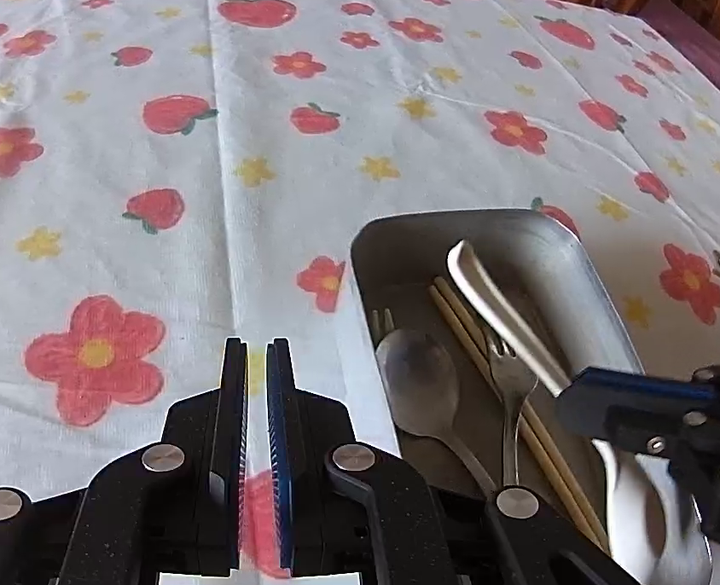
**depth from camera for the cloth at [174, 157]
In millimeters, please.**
312 millimeters

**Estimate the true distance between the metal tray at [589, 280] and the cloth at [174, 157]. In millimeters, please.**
256 millimeters

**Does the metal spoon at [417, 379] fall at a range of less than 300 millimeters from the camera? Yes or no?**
yes

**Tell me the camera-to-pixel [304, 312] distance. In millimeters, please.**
262 millimeters

